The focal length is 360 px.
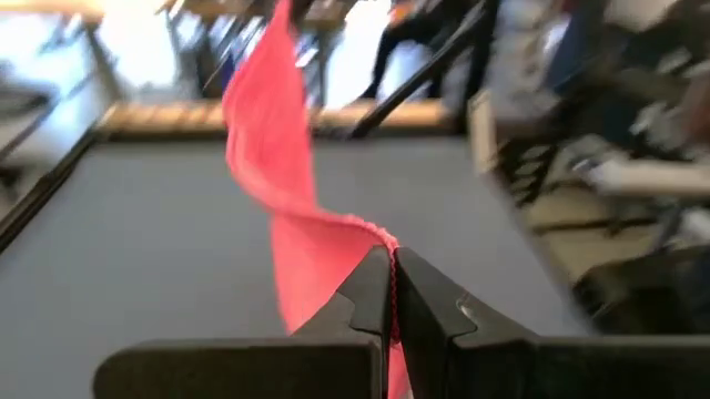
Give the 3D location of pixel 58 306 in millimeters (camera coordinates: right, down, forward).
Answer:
(-355, 124, 421)

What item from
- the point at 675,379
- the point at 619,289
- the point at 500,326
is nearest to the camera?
the point at 675,379

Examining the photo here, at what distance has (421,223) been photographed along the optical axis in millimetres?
581

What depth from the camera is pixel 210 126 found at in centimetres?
77.2

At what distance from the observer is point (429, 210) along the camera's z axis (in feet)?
2.001

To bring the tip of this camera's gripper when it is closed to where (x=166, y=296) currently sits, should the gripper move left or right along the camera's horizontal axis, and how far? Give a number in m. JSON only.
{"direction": "left", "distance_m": 0.247}

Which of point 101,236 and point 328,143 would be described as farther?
point 328,143

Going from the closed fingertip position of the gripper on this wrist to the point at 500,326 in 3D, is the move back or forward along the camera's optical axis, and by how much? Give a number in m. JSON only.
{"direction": "back", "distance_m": 0.049}

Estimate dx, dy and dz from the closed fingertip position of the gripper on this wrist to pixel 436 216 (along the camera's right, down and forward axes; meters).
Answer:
(0.120, 0.006, 0.487)

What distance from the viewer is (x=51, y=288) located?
0.441m

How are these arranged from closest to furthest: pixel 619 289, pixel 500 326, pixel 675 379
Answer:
pixel 675 379 → pixel 500 326 → pixel 619 289

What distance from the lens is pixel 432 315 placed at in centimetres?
6.7

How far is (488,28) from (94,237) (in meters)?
0.746

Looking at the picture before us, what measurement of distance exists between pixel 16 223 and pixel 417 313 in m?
0.671

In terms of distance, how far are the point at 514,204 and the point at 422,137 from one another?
27.4 cm

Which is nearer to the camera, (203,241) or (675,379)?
(675,379)

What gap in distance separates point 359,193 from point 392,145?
199 mm

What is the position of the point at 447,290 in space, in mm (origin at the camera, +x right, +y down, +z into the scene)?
(19, 19, 76)

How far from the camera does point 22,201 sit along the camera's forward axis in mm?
547

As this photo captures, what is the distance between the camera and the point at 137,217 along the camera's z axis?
21.92 inches

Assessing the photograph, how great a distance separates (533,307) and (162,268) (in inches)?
19.17

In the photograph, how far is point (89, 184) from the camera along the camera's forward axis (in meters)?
0.620

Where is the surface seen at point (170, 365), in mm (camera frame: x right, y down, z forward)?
(-19, 16, 36)

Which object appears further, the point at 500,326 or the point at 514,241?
the point at 514,241

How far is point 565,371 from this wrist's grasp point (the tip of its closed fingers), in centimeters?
7.5

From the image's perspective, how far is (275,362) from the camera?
3.6cm

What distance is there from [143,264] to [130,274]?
0.067 feet
